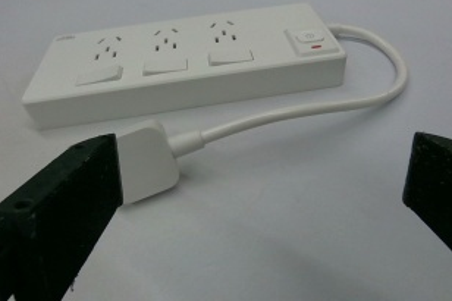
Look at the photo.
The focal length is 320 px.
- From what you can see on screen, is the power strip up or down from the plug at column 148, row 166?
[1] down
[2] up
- [2]
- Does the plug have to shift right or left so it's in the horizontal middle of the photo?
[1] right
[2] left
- [1]
